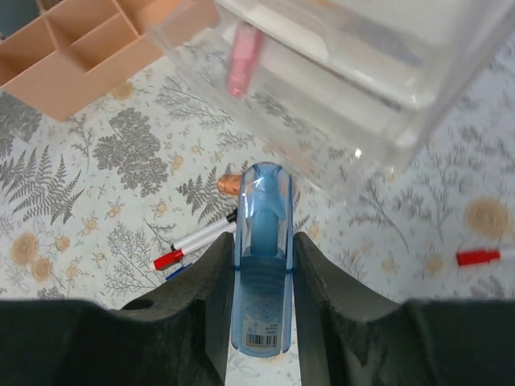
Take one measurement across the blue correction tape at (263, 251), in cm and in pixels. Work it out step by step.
Real span ≈ 8.5 cm
Edge pixels: (261, 357), (264, 162)
Span in the image = √((264 - 261)² + (357 - 162)²) = 195 px
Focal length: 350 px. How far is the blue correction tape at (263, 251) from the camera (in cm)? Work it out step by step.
Distance from the camera = focal length · real span / span in the image = 350 · 8.5 / 195 = 15.3 cm
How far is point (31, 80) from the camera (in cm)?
40.4
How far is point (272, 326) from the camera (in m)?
0.149
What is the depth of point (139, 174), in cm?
42.5
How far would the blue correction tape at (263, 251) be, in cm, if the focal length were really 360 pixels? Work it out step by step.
Distance from the camera = focal length · real span / span in the image = 360 · 8.5 / 195 = 15.7 cm
